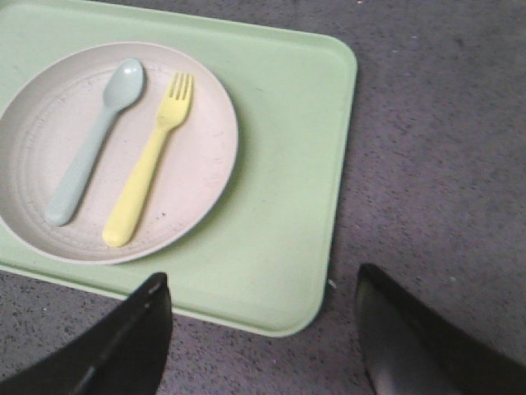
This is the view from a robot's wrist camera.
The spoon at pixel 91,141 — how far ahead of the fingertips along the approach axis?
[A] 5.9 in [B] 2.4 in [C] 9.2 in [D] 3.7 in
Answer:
C
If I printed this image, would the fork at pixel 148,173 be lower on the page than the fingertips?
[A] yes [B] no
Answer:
B
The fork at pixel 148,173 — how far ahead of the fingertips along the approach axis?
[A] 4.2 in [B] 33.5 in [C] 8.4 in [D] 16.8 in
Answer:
C
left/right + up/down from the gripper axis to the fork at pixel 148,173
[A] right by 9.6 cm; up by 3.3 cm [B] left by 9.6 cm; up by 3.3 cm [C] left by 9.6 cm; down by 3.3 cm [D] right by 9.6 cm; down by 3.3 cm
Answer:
C
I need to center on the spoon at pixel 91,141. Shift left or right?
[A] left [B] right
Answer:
A
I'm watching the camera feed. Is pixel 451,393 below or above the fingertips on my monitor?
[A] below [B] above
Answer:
A
